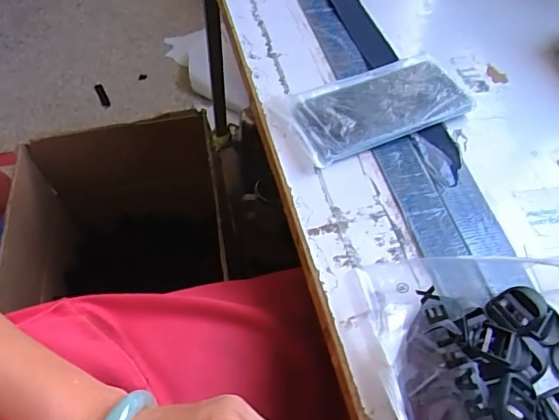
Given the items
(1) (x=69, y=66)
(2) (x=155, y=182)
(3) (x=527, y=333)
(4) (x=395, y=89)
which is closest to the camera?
(3) (x=527, y=333)

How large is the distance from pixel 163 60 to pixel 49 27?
457 millimetres

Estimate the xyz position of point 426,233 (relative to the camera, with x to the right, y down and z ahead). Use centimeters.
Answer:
(12.3, 1.9, 38.7)

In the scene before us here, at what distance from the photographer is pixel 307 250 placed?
37.5 centimetres

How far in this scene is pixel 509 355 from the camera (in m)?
0.314

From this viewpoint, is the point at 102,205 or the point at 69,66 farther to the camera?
the point at 69,66

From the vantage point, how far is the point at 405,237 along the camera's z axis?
1.262 ft

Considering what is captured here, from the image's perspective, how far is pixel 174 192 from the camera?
103.5cm

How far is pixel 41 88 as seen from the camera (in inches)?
58.64

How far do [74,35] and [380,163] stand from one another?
1580 millimetres

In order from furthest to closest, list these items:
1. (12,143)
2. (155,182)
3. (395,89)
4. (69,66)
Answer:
(69,66)
(12,143)
(155,182)
(395,89)

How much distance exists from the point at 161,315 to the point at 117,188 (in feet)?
2.268

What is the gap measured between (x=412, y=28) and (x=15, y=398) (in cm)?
89.6

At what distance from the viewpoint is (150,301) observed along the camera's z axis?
0.388m

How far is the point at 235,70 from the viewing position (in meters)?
1.412

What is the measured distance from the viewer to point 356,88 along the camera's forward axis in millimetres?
464

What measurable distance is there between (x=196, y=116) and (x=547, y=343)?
71.3 cm

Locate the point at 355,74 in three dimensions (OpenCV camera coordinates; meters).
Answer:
(0.080, -0.142, 0.488)

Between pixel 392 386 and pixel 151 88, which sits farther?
pixel 151 88

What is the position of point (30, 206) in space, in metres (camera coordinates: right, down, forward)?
(-0.463, -0.007, 0.863)

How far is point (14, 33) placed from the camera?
1.631 meters

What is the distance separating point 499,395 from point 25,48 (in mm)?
1803

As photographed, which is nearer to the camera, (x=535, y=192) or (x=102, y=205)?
(x=535, y=192)
